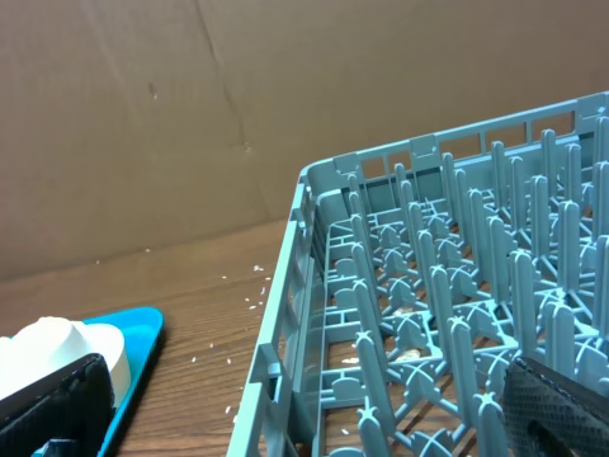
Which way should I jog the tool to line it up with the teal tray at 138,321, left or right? Left
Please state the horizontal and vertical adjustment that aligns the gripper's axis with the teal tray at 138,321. Left: 19.5 cm, then down: 22.5 cm
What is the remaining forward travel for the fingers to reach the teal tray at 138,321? 31.3 cm
